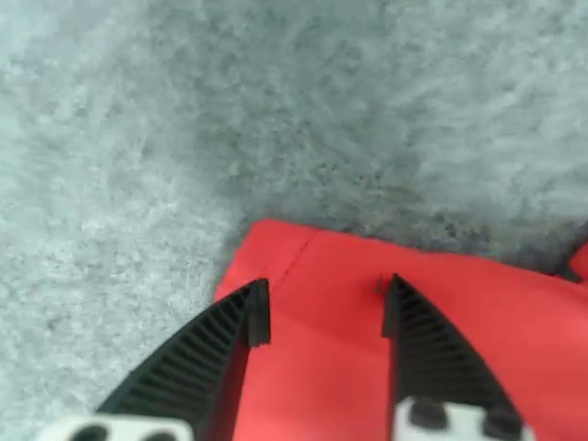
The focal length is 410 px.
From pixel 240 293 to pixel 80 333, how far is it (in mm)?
84

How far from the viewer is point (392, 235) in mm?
150

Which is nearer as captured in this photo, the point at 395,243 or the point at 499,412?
the point at 499,412

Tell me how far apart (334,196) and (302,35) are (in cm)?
5.3

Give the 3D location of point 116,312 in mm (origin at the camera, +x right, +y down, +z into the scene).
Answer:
(-69, 36, 163)

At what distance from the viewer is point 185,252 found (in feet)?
0.506

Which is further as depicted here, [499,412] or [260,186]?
[260,186]

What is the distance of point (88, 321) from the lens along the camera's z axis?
0.164 meters

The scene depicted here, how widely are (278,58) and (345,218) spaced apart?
5.8 centimetres

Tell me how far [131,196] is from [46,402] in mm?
103

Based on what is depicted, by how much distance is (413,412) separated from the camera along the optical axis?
7.4cm

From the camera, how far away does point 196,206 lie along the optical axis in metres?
0.149

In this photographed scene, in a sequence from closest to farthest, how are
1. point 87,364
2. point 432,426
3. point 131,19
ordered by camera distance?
point 432,426 < point 131,19 < point 87,364

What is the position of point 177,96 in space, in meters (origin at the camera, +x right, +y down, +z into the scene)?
(-0.038, -0.042, 0.138)

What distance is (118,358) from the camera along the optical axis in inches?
6.65

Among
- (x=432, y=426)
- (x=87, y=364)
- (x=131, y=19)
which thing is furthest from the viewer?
(x=87, y=364)

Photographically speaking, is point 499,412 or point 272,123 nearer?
point 499,412

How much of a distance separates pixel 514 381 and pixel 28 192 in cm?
17.5

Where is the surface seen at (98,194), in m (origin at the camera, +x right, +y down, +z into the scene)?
(-0.069, -0.010, 0.148)

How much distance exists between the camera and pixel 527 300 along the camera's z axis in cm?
12.7

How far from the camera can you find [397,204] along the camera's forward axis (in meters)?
0.146

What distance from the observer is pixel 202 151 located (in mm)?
143

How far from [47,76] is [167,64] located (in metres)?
0.041
